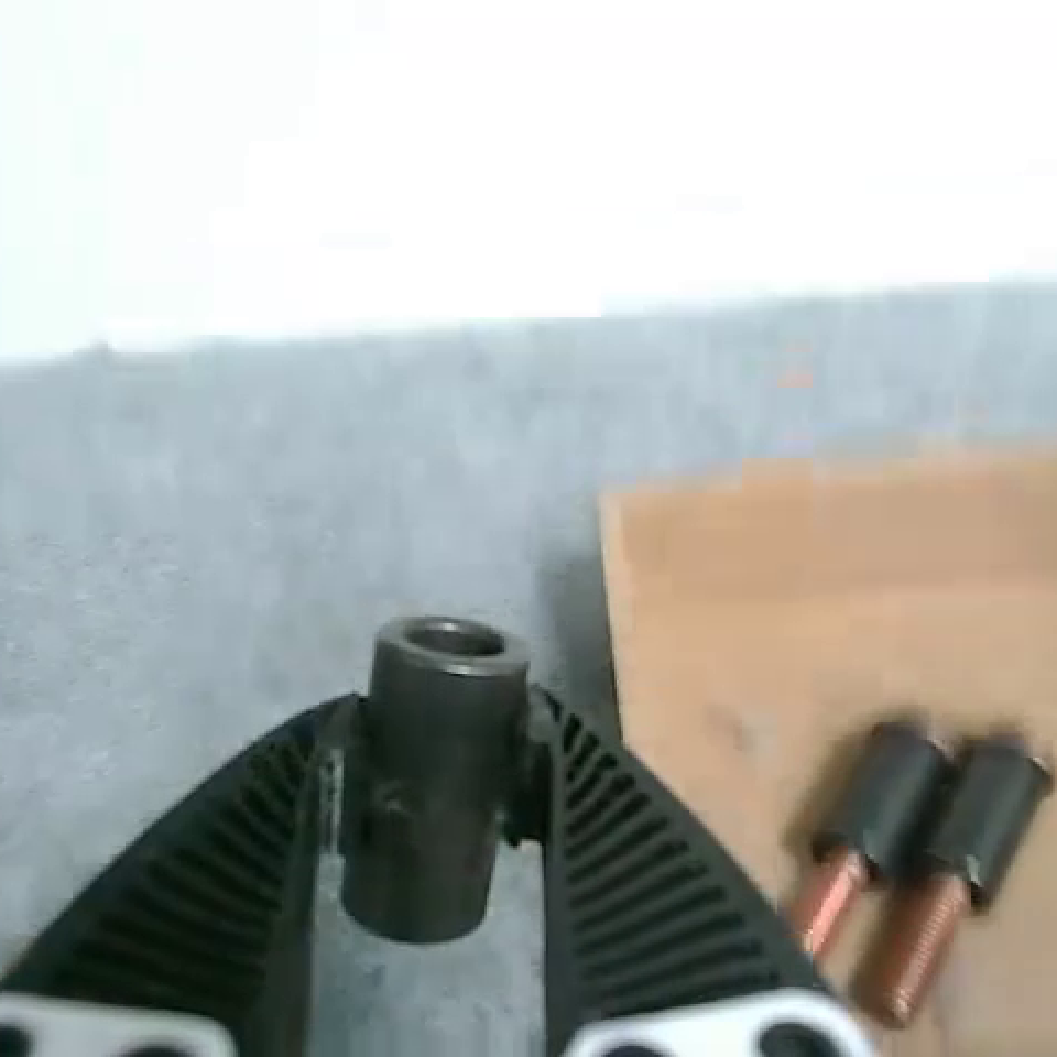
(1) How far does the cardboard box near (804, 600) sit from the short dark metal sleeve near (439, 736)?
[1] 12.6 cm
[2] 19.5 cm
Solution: [2]
